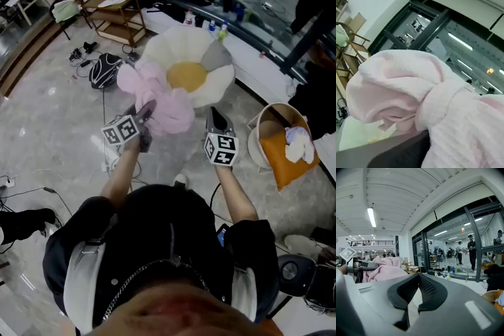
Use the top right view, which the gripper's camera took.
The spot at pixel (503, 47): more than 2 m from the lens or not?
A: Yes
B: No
B: No
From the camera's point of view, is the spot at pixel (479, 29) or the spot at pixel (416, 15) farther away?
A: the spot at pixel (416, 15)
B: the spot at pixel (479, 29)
A: the spot at pixel (416, 15)
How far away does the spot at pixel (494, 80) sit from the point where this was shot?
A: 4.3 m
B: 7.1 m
A: 4.3 m
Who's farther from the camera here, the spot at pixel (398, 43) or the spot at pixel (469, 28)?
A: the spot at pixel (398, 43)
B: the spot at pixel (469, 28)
A: the spot at pixel (398, 43)
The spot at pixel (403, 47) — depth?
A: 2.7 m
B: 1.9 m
B: 1.9 m
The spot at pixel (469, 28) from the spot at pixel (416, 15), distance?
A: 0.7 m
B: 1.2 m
B: 1.2 m
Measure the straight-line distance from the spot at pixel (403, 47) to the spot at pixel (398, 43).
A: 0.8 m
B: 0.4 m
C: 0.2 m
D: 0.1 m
C: 0.2 m
